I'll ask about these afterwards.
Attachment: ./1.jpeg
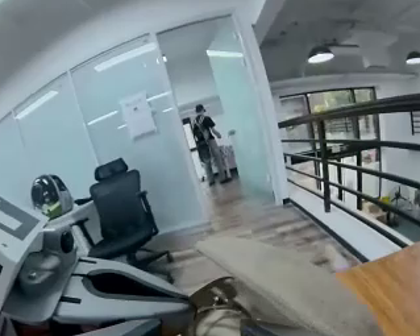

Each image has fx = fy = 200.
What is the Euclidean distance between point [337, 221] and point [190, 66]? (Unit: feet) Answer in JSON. {"estimate_ft": 12.3}
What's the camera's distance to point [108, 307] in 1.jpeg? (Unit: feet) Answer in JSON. {"estimate_ft": 0.3}
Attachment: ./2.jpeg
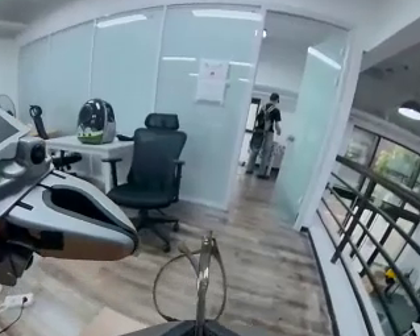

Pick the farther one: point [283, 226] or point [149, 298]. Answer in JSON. {"estimate": "point [283, 226]"}
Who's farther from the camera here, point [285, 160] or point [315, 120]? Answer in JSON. {"estimate": "point [285, 160]"}
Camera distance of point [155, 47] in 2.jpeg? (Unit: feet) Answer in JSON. {"estimate_ft": 7.5}
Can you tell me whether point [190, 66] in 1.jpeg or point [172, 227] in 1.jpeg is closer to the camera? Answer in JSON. {"estimate": "point [172, 227] in 1.jpeg"}
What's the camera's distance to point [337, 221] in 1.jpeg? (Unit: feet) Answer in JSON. {"estimate_ft": 4.9}
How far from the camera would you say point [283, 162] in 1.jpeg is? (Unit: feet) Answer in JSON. {"estimate_ft": 7.7}
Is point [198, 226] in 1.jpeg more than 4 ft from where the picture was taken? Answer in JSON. {"estimate": true}
